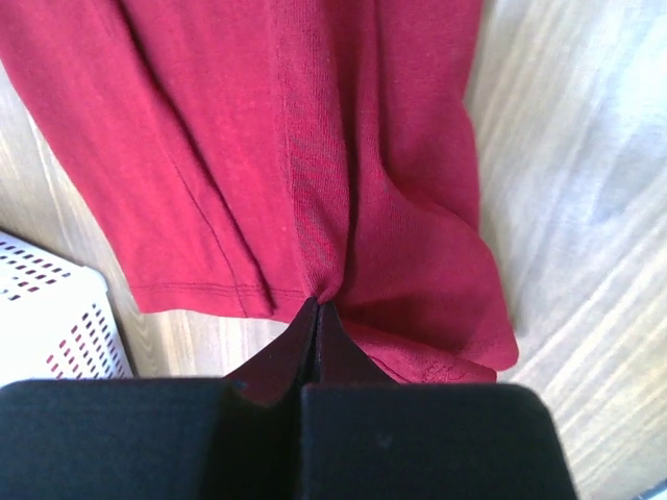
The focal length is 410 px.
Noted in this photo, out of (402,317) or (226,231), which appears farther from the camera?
(226,231)

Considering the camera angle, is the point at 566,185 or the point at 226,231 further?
the point at 226,231

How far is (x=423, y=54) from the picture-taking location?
0.481ft

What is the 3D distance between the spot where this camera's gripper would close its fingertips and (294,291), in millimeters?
109

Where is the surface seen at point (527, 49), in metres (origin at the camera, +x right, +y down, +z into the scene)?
(0.067, -0.072, 0.141)

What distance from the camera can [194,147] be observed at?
0.221 meters

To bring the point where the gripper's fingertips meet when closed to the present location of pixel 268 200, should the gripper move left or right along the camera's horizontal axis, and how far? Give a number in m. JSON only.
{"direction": "left", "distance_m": 0.031}

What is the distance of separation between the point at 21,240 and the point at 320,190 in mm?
350

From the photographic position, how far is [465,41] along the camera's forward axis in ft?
0.463

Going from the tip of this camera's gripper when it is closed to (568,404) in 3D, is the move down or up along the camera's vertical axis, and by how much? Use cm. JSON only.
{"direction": "down", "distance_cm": 6.5}

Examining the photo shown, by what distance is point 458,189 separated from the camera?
16.8 centimetres

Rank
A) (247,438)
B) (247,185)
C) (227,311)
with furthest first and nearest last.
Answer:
(227,311) > (247,185) > (247,438)

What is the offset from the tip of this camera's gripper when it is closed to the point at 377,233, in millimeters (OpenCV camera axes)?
(24, -28, 23)

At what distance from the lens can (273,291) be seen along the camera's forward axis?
0.263 meters

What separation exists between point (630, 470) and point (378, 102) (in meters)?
0.254

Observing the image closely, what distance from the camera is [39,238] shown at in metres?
0.353

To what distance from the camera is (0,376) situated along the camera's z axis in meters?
0.248

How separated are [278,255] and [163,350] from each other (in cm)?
21.0

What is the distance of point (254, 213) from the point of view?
0.761 feet

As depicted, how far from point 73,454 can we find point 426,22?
0.512 feet

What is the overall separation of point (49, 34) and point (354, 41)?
0.175 metres

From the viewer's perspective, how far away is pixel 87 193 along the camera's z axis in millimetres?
273

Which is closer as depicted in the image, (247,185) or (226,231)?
(247,185)

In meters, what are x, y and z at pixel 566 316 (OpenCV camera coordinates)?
(0.111, 0.029, 0.195)

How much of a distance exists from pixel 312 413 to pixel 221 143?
0.664ft

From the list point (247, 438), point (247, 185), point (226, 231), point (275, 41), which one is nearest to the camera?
point (247, 438)

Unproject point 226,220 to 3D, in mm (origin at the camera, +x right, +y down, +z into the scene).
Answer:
(-64, -20, 239)
